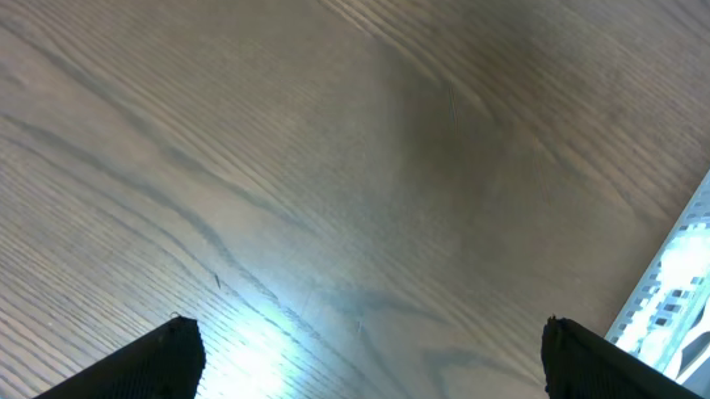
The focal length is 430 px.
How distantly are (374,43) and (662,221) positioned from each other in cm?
32.0

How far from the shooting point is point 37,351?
37.5cm

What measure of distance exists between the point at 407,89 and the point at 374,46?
0.052 metres

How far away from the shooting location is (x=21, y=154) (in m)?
0.389

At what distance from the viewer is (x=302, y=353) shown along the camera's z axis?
377mm

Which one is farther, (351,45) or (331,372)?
(351,45)

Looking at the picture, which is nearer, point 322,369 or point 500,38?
point 322,369

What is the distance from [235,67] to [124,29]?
0.111 metres

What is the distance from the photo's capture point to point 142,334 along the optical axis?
14.85 inches

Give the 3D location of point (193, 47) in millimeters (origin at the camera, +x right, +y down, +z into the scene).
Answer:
(-151, -142, 400)

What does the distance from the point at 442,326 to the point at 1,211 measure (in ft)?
1.329

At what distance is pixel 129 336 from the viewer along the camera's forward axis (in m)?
0.377

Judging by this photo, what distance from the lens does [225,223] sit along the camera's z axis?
1.266 ft

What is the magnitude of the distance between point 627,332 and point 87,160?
19.79 inches

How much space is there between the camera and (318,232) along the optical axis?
1.268 feet

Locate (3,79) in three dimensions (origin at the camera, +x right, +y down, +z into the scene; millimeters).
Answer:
(-323, -110, 395)

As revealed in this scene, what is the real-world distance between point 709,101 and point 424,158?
0.290 m

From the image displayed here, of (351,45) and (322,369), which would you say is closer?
(322,369)

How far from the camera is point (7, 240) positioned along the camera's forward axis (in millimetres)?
383

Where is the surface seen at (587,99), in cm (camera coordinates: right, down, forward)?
(22.4, -9.7, 40.1)

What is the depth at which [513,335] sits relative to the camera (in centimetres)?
38.1
